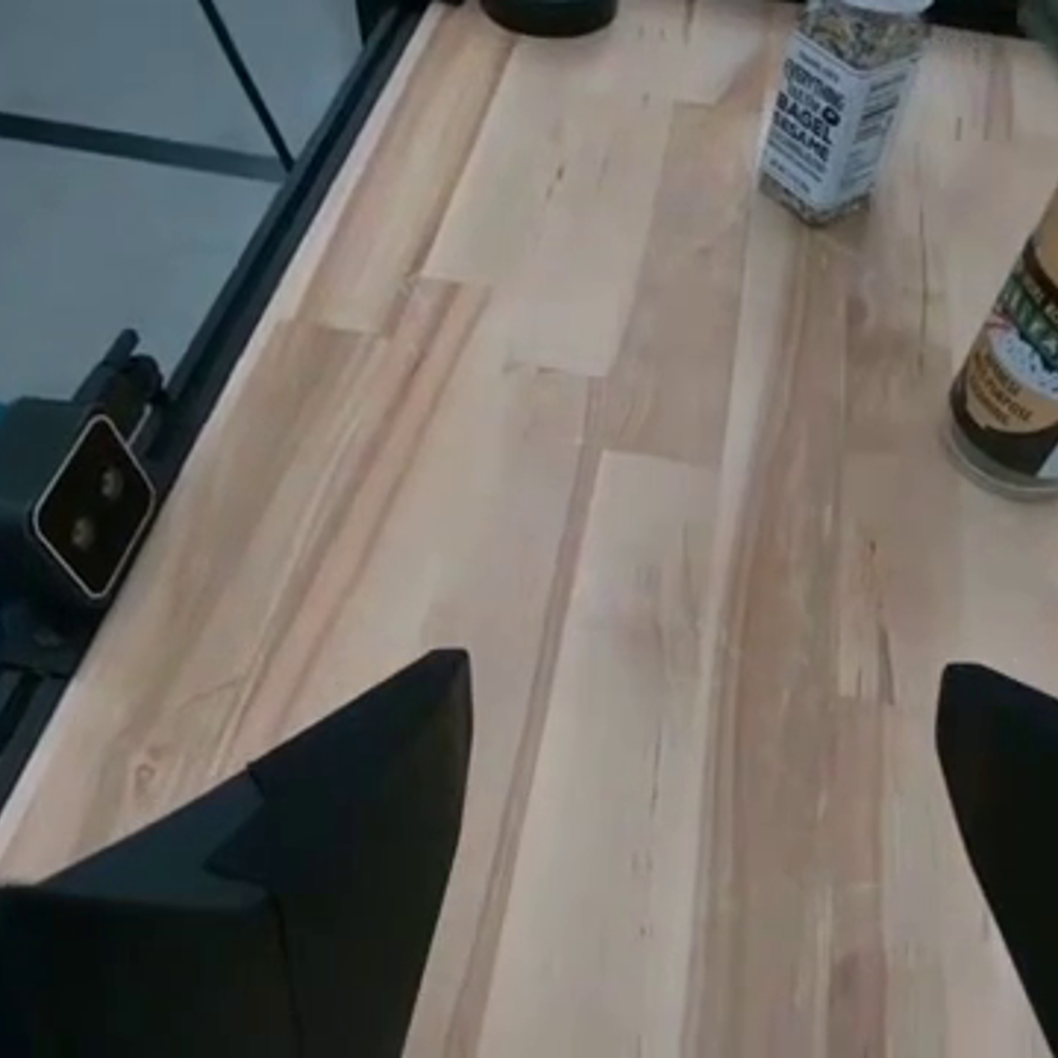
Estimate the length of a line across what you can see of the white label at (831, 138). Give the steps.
Actual span: about 5.9 cm
Opposite edges: (815, 207), (849, 67)
Span in the image = sqrt((849 - 815)^2 + (207 - 67)^2) = 144 px
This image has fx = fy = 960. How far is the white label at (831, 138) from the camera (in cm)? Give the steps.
Distance from the camera = focal length * actual span / span in the image = 960 * 5.9 / 144 = 39.3 cm
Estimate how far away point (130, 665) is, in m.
0.286
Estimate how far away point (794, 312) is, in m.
0.396
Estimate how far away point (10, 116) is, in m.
1.792
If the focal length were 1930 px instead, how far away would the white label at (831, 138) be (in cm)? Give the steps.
Distance from the camera = focal length * actual span / span in the image = 1930 * 5.9 / 144 = 79.1 cm
